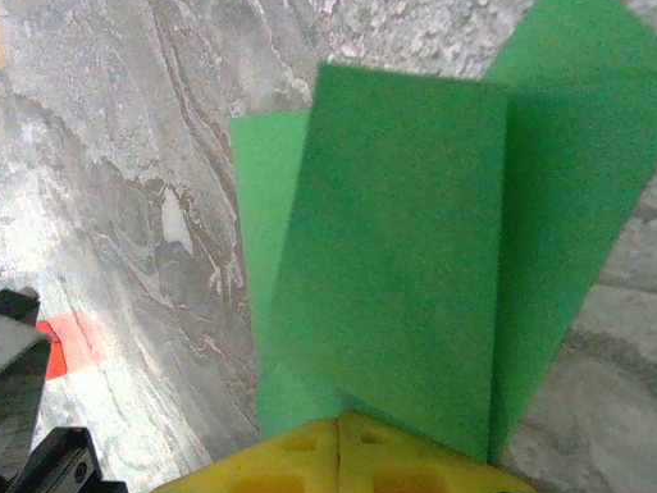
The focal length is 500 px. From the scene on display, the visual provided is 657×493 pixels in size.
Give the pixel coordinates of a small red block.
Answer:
(58, 342)

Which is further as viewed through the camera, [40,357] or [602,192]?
[40,357]

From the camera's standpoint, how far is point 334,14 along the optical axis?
78 millimetres

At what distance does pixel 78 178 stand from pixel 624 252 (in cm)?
23.4

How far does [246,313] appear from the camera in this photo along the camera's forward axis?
12.3cm

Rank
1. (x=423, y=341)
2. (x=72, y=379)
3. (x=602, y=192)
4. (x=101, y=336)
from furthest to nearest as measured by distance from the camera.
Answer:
(x=72, y=379) → (x=101, y=336) → (x=423, y=341) → (x=602, y=192)

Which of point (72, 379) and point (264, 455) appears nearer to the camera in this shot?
point (264, 455)

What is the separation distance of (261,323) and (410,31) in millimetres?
72

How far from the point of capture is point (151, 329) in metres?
0.19

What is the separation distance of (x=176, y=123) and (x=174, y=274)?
4.8 cm

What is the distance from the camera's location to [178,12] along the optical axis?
0.12 m

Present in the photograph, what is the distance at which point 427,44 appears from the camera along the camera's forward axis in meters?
0.07

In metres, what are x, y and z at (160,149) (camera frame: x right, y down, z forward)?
(-0.048, -0.028, 0.145)

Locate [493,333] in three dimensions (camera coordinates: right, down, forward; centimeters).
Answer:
(2.1, 1.1, 6.5)

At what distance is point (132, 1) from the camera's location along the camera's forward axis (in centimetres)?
14.0

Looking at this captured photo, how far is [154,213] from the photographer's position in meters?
0.16

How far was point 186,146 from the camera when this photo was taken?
0.13 meters
